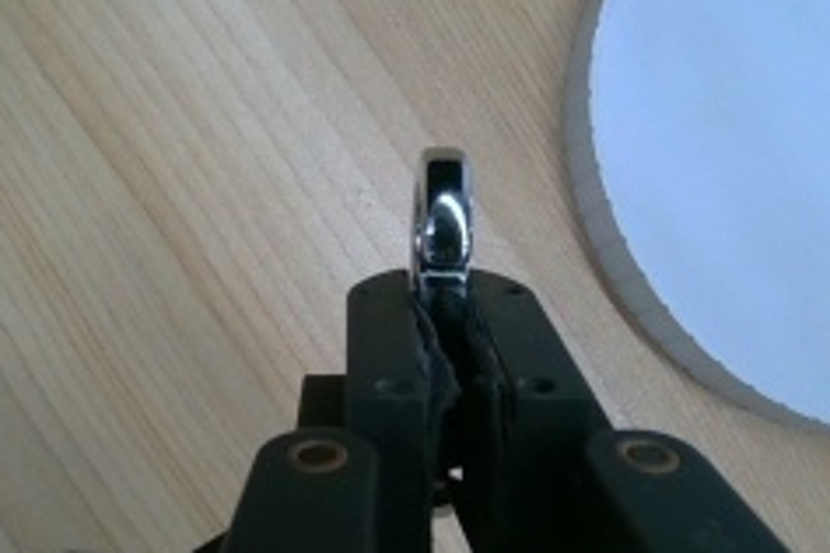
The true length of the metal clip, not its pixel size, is 1.9 centimeters.
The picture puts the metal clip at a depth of 9.8 centimeters.
